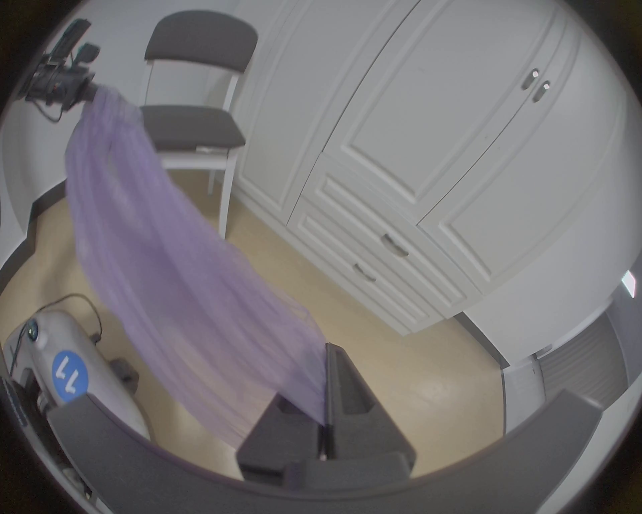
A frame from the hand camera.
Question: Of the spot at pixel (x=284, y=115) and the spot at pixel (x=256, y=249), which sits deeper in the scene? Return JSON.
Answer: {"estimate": "spot at pixel (x=256, y=249)"}

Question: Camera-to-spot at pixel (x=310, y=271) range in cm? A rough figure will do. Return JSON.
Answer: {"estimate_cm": 81}

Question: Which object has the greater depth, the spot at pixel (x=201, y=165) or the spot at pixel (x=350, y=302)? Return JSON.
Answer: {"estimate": "spot at pixel (x=350, y=302)"}

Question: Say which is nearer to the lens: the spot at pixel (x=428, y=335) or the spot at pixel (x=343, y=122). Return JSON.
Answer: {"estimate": "spot at pixel (x=343, y=122)"}

